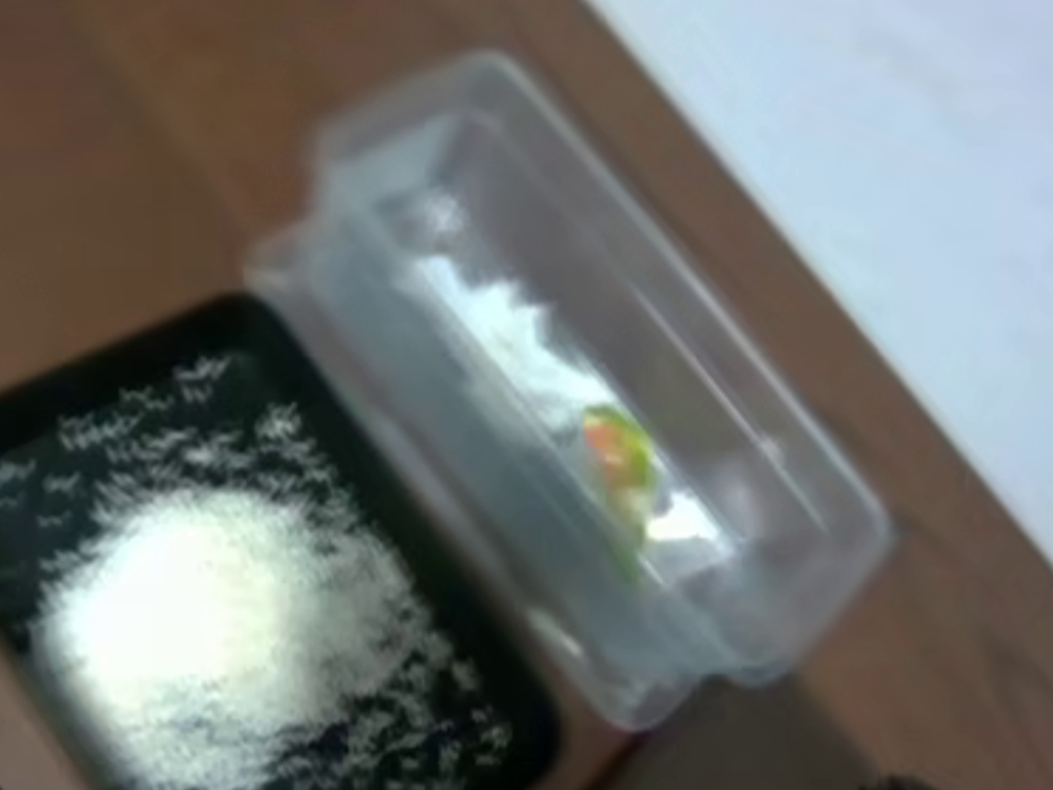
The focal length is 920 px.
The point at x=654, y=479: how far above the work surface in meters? About 0.026 m.
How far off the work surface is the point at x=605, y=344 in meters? About 0.032 m.
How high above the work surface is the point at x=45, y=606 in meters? About 0.000 m.
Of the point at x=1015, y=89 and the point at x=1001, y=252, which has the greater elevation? The point at x=1015, y=89.
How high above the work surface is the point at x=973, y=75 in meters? About 0.153 m.
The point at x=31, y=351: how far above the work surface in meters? About 0.000 m.
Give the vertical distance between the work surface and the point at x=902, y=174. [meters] About 0.085 m.
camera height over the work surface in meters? About 0.423 m.
